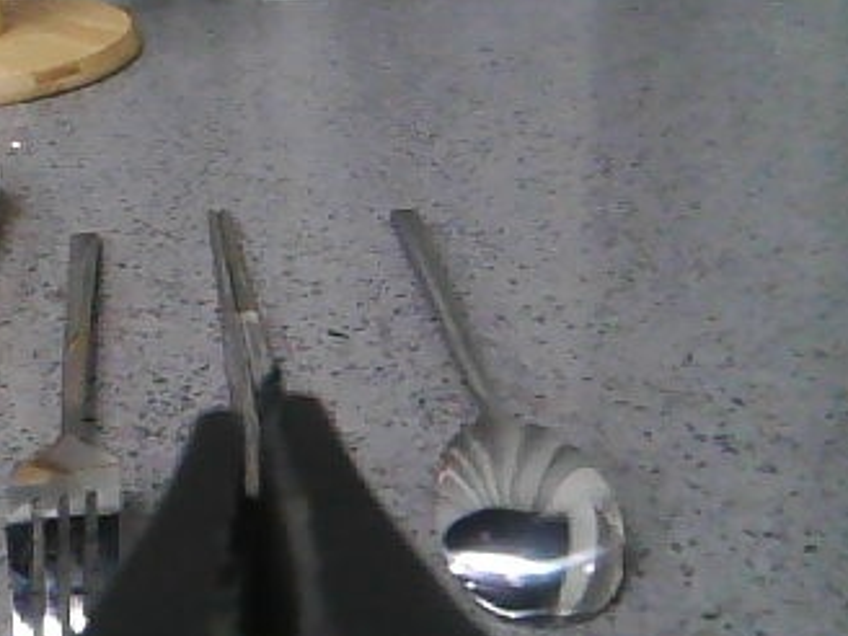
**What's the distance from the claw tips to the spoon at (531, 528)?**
About 15.1 cm

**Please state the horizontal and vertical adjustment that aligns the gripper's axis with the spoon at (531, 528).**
Right by 5.4 cm and down by 8.7 cm

